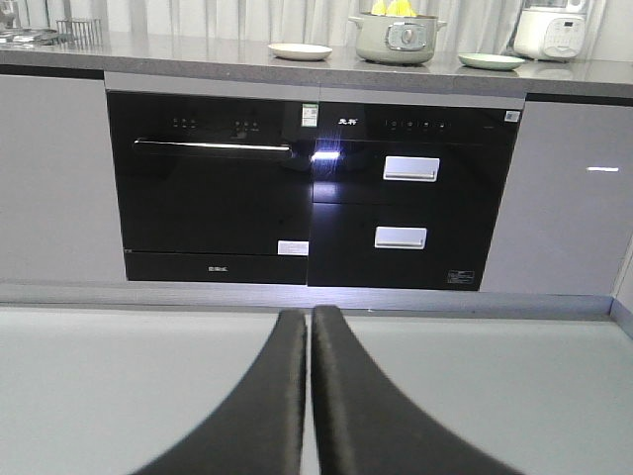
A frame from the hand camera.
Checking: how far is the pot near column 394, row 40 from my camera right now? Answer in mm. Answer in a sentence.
The pot near column 394, row 40 has a depth from the camera of 1392 mm.
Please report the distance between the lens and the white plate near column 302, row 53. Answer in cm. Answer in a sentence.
In camera coordinates, the white plate near column 302, row 53 has a depth of 140.5 cm.
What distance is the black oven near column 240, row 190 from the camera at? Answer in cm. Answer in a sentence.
Along the camera's viewing axis, the black oven near column 240, row 190 is 147.6 cm out.
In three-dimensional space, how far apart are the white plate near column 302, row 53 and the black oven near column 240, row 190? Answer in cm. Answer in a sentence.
Going straight from the white plate near column 302, row 53 to the black oven near column 240, row 190 covers 43.4 cm.
